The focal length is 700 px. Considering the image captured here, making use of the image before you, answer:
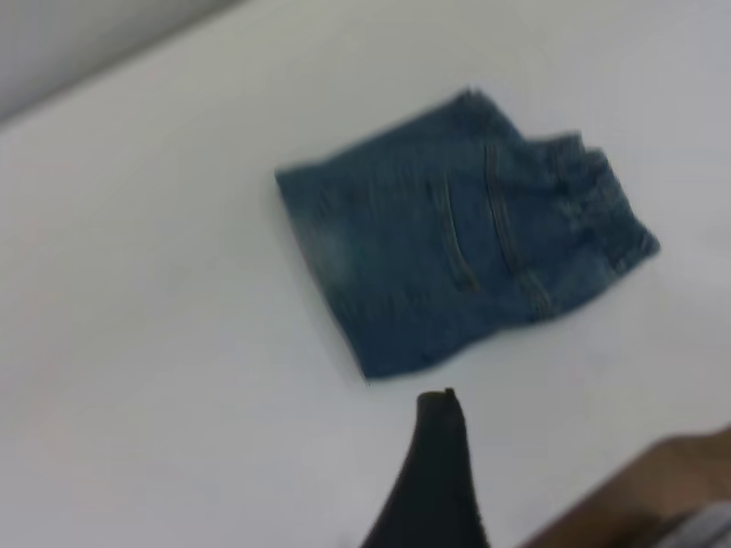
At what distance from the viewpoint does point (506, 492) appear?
21.15 inches

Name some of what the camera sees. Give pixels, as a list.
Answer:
- table (137, 343)
- pants (457, 246)

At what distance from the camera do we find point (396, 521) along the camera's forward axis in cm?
8.6

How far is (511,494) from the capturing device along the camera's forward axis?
0.537m

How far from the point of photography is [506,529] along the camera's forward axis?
52.8cm
